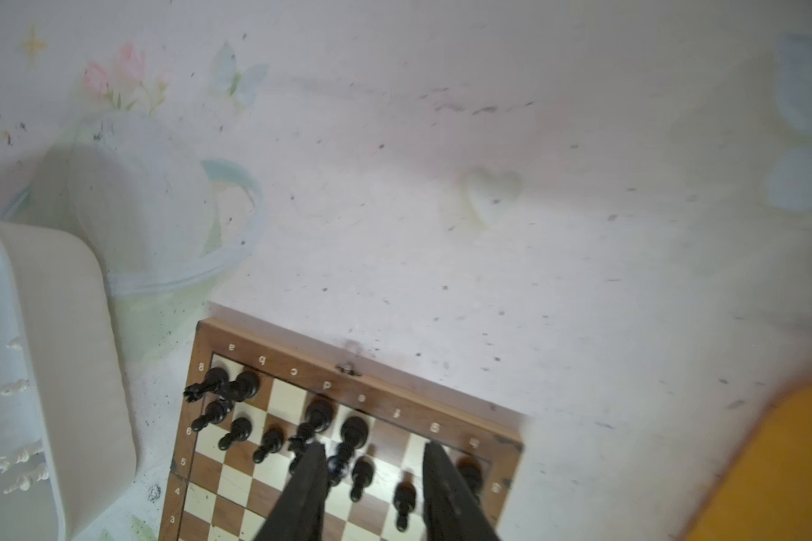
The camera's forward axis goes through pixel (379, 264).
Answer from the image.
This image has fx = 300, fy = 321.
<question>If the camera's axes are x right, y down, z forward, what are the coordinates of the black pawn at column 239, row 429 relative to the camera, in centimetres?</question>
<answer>[-9.7, 9.7, 21.8]</answer>
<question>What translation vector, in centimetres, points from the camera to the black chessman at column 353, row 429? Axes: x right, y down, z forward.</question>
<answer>[-1.3, 8.8, 19.9]</answer>
